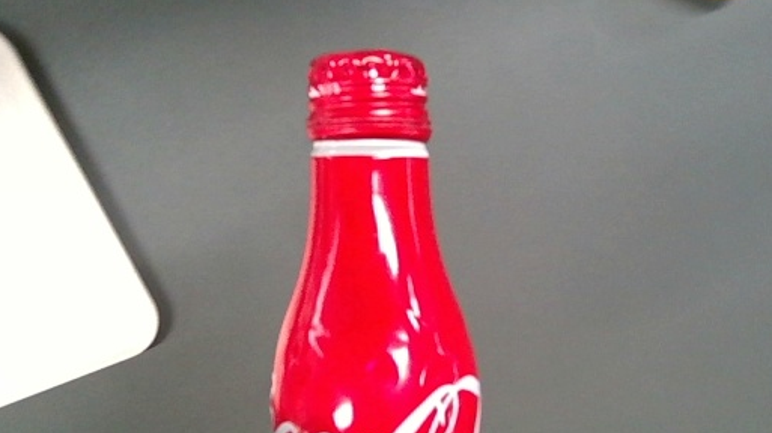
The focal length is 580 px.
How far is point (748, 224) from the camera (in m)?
0.52
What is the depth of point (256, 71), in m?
0.43
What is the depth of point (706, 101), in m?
0.48
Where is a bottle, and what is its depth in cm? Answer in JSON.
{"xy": [376, 411], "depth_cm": 11.5}
